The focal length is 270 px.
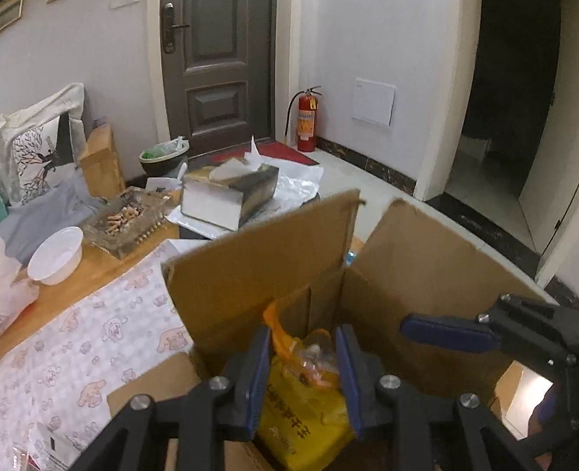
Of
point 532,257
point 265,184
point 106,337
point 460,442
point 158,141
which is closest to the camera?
point 460,442

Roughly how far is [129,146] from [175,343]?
1.55 metres

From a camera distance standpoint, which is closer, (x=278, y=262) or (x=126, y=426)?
(x=126, y=426)

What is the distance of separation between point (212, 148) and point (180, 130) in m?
0.32

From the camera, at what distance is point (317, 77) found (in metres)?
1.74

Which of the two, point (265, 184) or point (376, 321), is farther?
point (265, 184)

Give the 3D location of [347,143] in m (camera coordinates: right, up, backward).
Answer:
(0.402, 0.666, -1.807)

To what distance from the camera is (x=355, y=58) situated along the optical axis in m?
1.41

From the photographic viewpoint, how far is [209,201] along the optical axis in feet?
1.17

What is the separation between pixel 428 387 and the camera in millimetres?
164

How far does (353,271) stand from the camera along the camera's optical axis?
205 mm

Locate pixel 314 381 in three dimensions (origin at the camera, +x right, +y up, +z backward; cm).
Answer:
(1.3, -7.7, -12.7)

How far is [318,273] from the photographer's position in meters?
0.19

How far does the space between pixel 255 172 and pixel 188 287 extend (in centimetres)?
27.8

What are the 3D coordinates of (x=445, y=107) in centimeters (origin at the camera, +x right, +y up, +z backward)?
(78.7, 68.8, -110.6)

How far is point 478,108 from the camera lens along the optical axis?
1976mm

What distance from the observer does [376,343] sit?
20.4 cm

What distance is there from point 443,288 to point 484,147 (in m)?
2.94

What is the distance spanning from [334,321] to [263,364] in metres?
0.17

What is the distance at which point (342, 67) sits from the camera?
60.05 inches

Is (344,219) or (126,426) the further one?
(344,219)

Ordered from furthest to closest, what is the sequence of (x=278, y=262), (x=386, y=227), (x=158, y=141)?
(x=158, y=141) > (x=386, y=227) > (x=278, y=262)

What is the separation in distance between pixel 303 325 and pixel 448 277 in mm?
124
